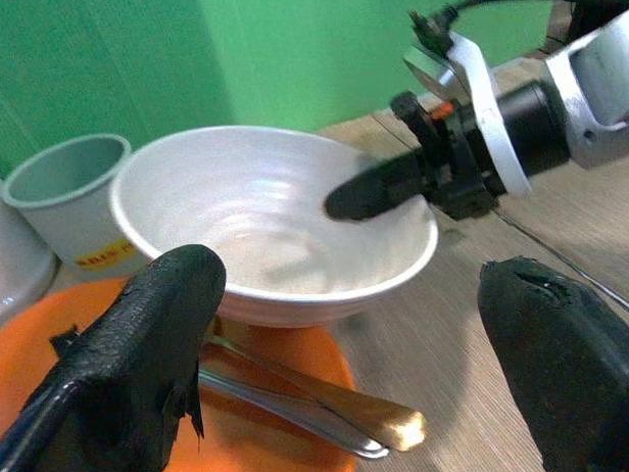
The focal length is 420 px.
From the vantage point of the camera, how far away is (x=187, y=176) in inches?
10.10

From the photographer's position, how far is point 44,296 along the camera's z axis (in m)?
0.30

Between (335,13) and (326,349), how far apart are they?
28.9cm

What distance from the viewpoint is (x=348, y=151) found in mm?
281

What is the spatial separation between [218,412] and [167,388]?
16.9 cm

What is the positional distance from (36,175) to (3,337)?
11.4 cm

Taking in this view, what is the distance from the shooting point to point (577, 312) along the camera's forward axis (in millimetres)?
70

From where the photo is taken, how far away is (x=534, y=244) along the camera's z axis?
0.926 feet

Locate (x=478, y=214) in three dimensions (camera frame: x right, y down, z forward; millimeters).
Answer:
(89, -12, 227)

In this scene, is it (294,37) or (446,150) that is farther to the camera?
(294,37)

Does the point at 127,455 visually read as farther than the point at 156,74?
No

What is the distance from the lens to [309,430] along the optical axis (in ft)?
0.65

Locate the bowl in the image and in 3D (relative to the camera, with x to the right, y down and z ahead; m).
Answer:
(271, 225), at (-0.029, -0.007, 0.281)

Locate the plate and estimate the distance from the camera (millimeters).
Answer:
(26, 351), 257 millimeters

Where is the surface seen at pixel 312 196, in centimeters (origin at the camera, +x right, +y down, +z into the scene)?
(-0.1, -2.7, 28.4)

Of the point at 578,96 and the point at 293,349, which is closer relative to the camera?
the point at 578,96

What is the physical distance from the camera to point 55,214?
25.5 centimetres

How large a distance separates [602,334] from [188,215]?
226 millimetres

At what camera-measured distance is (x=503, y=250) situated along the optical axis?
0.28 meters
